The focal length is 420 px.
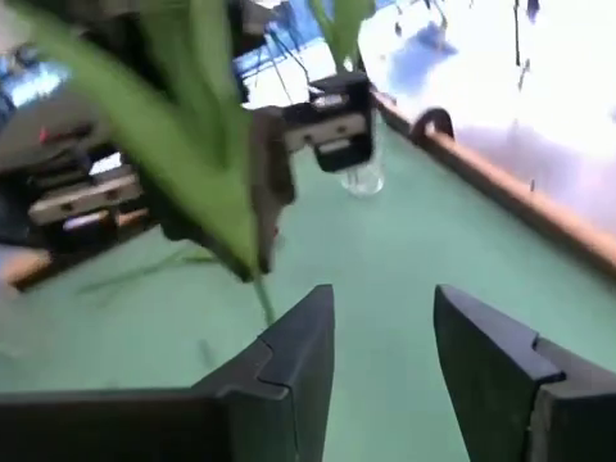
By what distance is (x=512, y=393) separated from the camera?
0.209 ft

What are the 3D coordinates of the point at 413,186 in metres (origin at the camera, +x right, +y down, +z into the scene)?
(0.147, -0.061, 0.566)

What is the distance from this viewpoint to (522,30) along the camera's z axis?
262.3 centimetres

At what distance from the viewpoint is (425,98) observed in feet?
8.002

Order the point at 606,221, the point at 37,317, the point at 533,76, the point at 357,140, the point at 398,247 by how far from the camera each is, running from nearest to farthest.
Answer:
the point at 357,140 < the point at 398,247 < the point at 37,317 < the point at 606,221 < the point at 533,76

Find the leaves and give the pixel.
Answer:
(198, 167)

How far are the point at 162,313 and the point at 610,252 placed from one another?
524mm

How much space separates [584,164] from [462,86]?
39.01 inches

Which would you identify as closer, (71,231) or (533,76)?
(71,231)

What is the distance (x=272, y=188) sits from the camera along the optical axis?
211 millimetres

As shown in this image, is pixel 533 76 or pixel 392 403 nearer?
pixel 392 403

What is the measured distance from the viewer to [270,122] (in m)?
0.197

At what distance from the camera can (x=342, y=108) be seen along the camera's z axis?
0.762 feet

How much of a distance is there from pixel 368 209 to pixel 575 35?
2.634 m

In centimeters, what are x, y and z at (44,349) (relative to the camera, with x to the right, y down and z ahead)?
(-35.1, 15.9, 59.8)

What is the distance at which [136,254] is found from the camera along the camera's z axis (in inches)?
26.52

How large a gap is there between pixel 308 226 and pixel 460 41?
281.0 centimetres

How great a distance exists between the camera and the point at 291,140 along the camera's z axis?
0.223 m
